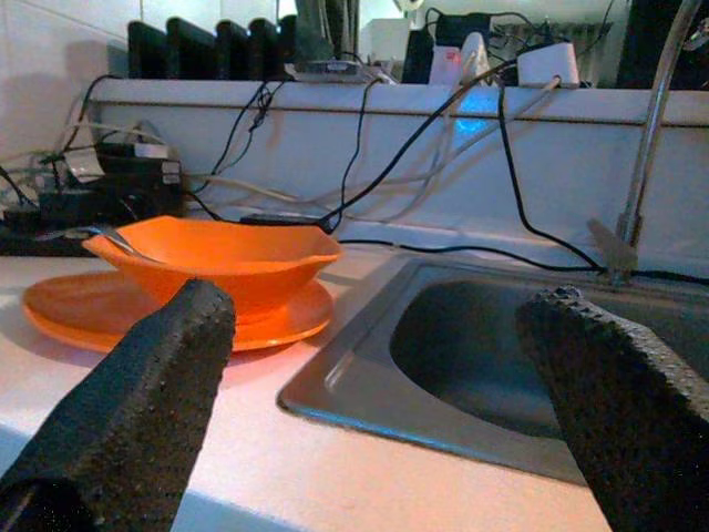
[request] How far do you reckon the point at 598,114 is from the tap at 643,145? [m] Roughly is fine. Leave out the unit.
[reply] 0.06
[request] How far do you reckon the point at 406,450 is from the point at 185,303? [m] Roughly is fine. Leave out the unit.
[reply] 0.16
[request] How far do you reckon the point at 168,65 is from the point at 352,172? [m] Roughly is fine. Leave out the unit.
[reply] 0.40
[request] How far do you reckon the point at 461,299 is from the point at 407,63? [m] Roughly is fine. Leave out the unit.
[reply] 0.37
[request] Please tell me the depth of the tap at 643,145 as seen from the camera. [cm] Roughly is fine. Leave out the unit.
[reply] 52
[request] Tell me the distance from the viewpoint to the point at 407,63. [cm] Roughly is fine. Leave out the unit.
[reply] 68
